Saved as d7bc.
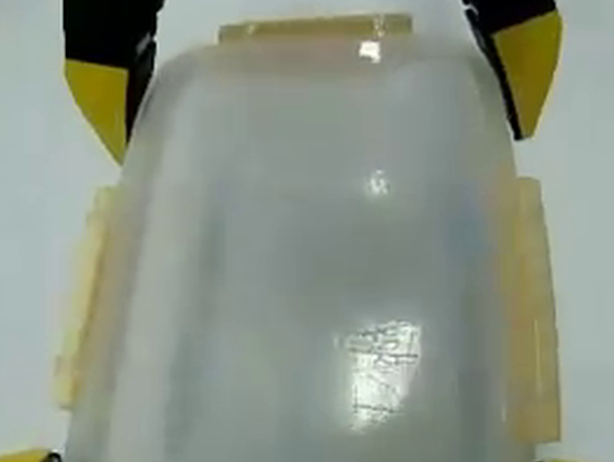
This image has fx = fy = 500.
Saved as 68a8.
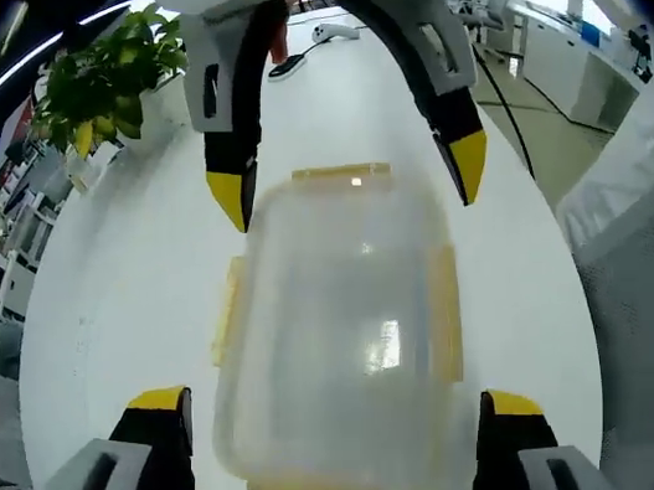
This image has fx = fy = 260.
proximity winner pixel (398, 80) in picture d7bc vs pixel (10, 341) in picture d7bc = pixel (398, 80) in picture d7bc
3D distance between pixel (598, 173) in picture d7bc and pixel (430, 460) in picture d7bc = 146 millimeters
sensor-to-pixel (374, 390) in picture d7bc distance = 127 millimeters
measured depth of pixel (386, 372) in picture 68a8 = 156 millimeters
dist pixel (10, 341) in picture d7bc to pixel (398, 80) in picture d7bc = 203 millimeters
